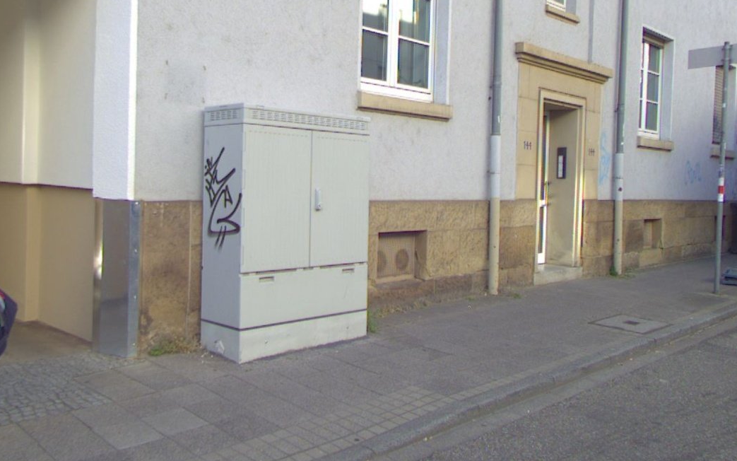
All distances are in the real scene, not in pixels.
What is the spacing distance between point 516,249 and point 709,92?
754 centimetres

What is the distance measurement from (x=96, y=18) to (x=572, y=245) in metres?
7.49

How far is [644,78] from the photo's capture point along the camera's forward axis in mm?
11783

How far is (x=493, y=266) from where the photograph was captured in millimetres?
8490

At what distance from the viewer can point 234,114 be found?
5083 millimetres

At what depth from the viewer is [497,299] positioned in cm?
797

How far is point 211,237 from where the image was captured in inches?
209

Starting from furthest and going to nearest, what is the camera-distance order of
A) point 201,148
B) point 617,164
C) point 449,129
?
point 617,164 → point 449,129 → point 201,148

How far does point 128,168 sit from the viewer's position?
4.96m

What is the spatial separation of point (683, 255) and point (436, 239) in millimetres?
7517

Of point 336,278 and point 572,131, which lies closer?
point 336,278

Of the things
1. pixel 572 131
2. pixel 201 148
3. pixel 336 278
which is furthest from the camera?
pixel 572 131

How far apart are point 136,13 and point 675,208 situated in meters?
10.8

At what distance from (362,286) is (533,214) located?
3291 mm

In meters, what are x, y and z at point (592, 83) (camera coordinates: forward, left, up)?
(10.35, -3.20, 2.04)

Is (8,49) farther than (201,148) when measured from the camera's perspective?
Yes

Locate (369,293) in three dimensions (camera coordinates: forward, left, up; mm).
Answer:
(6960, -6, -587)

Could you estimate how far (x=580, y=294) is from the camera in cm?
873

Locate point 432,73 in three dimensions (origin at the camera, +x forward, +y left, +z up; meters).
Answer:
(7.88, -0.71, 1.70)

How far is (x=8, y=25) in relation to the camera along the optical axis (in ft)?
19.9

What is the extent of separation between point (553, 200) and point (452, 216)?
10.5 feet

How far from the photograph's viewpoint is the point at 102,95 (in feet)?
16.6

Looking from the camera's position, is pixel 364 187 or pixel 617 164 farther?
pixel 617 164
